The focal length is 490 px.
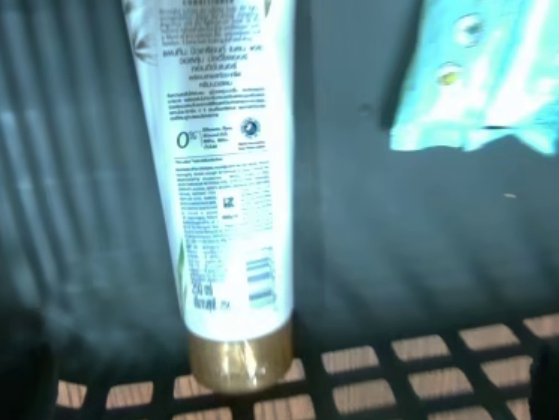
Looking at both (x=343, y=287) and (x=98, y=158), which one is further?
(x=343, y=287)

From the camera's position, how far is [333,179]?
23.4 centimetres

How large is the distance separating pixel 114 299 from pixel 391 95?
0.165 metres

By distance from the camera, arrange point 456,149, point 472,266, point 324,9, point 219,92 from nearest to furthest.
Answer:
point 219,92, point 324,9, point 456,149, point 472,266

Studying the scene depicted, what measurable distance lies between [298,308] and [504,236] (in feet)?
0.377

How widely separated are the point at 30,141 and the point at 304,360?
0.530ft

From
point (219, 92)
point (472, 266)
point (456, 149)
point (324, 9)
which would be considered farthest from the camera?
point (472, 266)

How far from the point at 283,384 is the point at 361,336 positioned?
0.049m

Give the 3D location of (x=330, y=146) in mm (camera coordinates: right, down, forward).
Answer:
(24, -30, 229)

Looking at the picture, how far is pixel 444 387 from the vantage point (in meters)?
0.221

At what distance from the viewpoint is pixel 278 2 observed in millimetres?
184

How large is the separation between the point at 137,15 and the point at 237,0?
0.038m

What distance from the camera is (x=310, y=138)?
0.741 feet

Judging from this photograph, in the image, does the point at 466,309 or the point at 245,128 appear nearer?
the point at 245,128

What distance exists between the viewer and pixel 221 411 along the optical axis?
21.8 cm

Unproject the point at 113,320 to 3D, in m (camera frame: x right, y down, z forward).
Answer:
(-0.082, 0.054, 0.244)

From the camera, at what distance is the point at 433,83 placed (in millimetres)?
200

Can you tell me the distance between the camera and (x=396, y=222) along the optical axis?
0.807 ft

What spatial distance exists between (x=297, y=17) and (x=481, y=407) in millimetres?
186

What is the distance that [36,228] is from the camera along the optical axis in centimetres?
22.4

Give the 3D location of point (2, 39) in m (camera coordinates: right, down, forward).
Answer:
(-0.112, -0.069, 0.195)

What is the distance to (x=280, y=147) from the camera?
19.5cm

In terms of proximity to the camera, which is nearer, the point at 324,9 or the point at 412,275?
the point at 324,9
